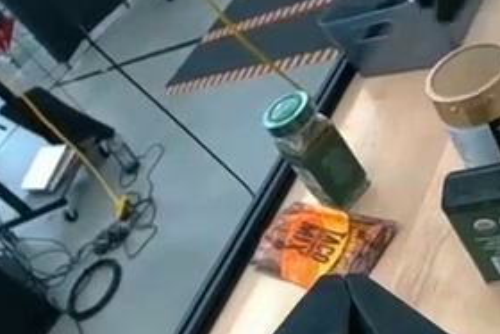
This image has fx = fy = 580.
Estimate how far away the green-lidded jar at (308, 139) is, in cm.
52.1
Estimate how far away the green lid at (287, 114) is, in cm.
46.8
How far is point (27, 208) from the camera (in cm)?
316.1
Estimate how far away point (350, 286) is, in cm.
9.8
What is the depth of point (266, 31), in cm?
337.2
